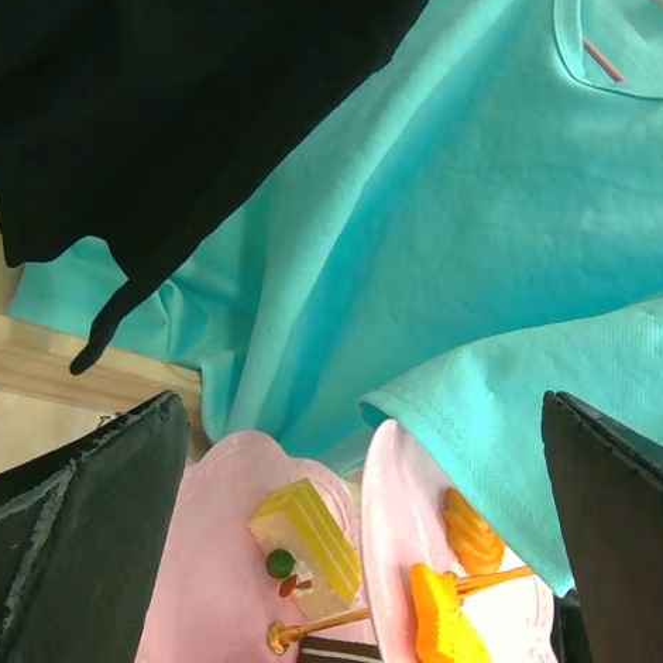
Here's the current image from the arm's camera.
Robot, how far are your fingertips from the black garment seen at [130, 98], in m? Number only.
0.188

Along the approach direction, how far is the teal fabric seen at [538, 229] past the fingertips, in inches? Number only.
6.0

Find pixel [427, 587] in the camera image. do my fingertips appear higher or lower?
higher

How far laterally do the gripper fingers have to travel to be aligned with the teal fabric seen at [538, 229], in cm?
right 8.7

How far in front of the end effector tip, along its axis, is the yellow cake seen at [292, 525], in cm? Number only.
4.1

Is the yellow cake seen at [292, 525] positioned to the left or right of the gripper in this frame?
left

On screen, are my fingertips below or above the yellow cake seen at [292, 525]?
above

